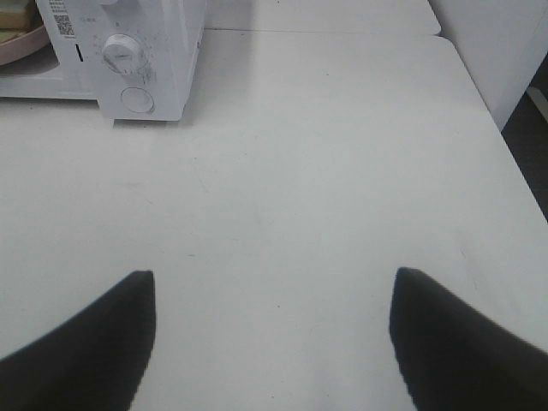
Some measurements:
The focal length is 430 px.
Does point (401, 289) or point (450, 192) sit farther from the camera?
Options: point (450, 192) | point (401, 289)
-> point (450, 192)
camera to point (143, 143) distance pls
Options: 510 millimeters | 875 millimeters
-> 510 millimeters
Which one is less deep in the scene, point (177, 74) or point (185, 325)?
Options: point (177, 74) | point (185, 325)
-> point (185, 325)
